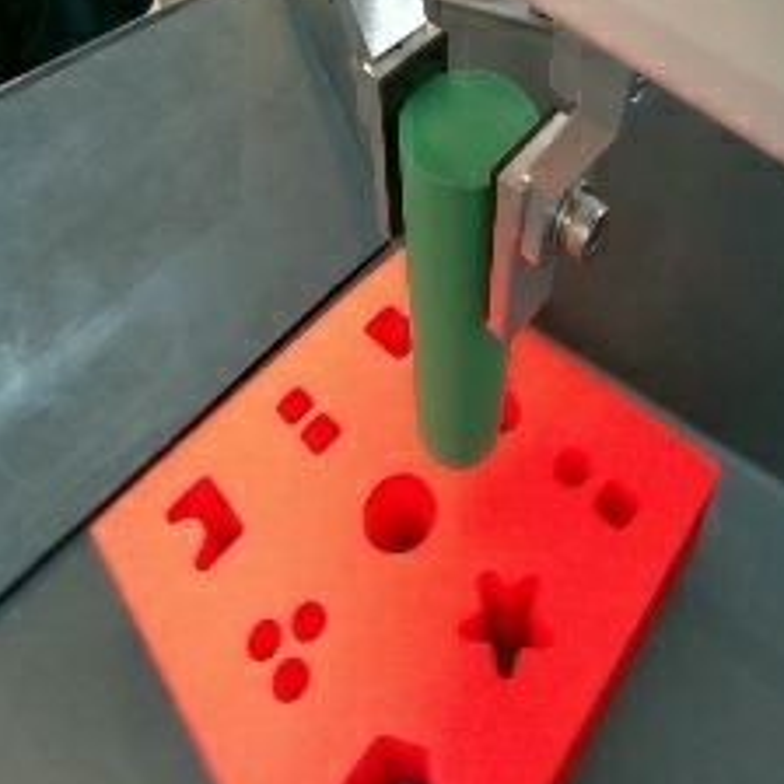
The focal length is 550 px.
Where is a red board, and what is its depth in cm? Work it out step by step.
Position in the image: (337, 617)
Edges: (176, 451), (604, 703)
Size in pixels = √((604 - 176)² + (703 - 451)²) = 497 px
True size ≈ 23.4 cm
Depth = focal length × true size / size in pixels = 550 × 23.4 / 497 = 25.9 cm
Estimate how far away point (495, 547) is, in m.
0.249
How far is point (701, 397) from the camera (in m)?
0.324
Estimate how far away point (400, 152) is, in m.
0.123
